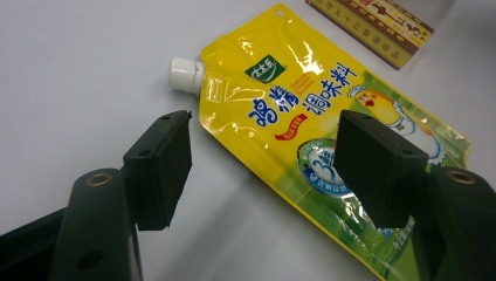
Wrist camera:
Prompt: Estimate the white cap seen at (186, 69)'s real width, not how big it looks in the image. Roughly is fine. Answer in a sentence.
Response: A gripper closing on the white cap seen at (186, 69) needs an opening of about 0.02 m.

